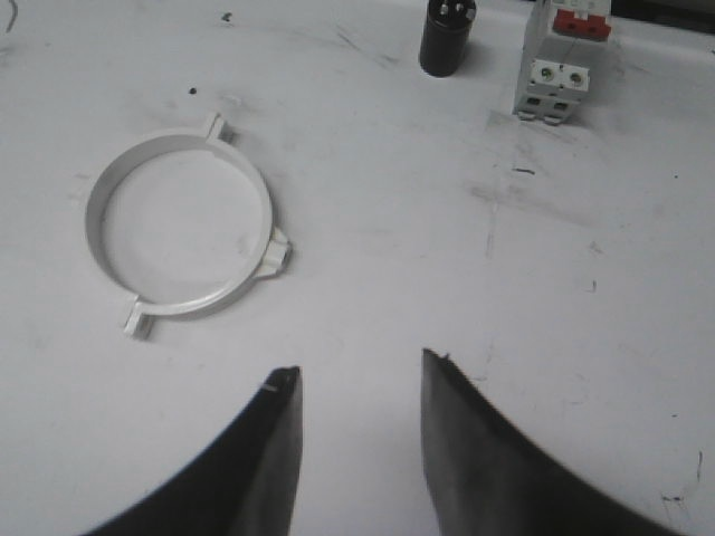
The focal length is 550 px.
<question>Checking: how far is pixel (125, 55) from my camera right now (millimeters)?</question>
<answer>396</answer>
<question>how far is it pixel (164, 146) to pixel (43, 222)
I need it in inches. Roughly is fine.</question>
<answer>4</answer>
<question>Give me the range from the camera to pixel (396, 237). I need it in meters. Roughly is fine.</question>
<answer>0.36</answer>
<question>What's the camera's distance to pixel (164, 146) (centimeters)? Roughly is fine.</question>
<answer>37</answer>
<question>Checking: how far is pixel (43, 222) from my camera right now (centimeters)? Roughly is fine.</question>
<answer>36</answer>
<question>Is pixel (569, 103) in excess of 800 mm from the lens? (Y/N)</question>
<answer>N.</answer>
